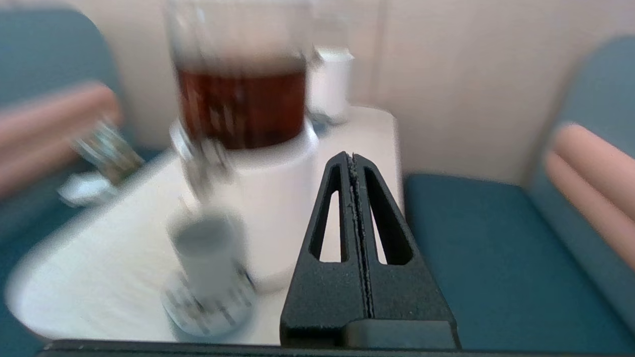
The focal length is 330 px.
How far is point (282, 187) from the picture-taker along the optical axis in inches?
17.27

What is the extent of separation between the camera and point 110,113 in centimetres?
139.4

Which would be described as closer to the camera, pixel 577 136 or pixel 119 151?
pixel 577 136

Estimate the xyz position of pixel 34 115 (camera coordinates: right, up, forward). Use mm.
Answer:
(-971, 214, 1109)

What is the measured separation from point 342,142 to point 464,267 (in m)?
0.541

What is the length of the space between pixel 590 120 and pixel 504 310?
2.302 feet

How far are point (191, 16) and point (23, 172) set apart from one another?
3.685 ft

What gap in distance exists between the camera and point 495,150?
138.3 cm

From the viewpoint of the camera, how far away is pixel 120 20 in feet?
4.553

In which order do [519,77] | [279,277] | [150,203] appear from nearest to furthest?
1. [279,277]
2. [150,203]
3. [519,77]

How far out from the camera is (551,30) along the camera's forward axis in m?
1.123

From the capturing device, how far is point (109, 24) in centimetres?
140.1

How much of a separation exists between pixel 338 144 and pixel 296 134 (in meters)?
0.596

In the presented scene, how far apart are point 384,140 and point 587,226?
719mm

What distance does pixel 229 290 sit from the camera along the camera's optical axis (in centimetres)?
46.1

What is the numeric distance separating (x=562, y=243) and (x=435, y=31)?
87.2 centimetres

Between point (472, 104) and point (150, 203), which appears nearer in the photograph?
point (150, 203)

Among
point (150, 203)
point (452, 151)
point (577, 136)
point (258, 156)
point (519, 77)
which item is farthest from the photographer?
point (452, 151)

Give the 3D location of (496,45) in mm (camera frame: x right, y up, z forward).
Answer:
(652, 488, 1179)

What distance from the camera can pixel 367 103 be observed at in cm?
138.6

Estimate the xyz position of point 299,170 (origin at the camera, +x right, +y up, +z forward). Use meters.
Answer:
(-0.025, 0.011, 0.447)

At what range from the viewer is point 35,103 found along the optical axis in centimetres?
113.3

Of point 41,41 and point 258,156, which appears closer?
point 258,156
